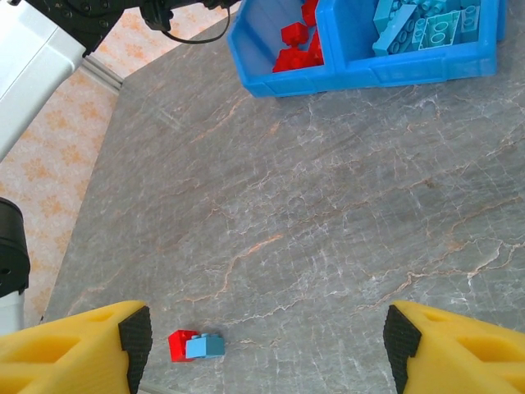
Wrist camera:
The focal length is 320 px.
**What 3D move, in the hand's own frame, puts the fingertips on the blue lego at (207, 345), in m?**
You'd move 0.067 m left, 0.241 m down and 0.183 m forward.

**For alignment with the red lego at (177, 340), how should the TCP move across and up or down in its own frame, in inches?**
Aligning the claw with the red lego at (177, 340) in the tool frame takes 4.2 in left and 10.1 in down.

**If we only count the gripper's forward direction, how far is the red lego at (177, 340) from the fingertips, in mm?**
Around 202 mm to go.

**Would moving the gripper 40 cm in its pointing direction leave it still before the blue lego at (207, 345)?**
no

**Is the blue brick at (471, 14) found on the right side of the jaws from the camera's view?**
yes

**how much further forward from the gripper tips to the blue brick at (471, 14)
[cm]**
31.5 cm.

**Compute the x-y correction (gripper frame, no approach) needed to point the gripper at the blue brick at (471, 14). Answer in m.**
Move 0.216 m right and 0.096 m up.

